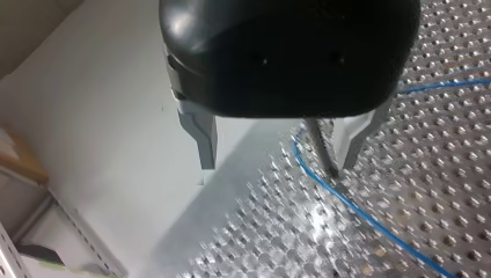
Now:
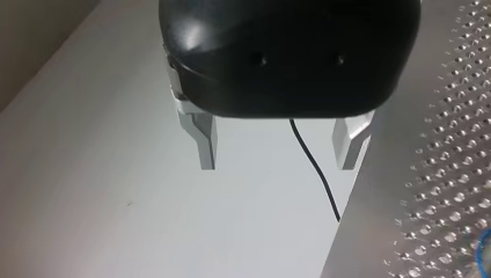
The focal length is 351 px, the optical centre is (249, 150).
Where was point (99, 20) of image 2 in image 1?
out of view
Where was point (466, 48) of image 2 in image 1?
out of view
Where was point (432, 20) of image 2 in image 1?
out of view
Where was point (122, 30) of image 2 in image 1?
out of view
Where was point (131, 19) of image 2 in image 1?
out of view
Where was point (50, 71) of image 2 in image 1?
out of view
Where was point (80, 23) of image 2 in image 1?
out of view
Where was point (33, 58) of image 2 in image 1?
out of view
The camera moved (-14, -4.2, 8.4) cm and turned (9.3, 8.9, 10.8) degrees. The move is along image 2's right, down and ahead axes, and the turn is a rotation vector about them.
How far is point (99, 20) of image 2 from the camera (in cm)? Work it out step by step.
Match in image 1: out of view, so can't triangulate
Depth by eye ≈ 222.0 cm
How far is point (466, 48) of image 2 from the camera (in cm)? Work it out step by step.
Match in image 1: out of view, so can't triangulate
Depth by eye ≈ 40.8 cm
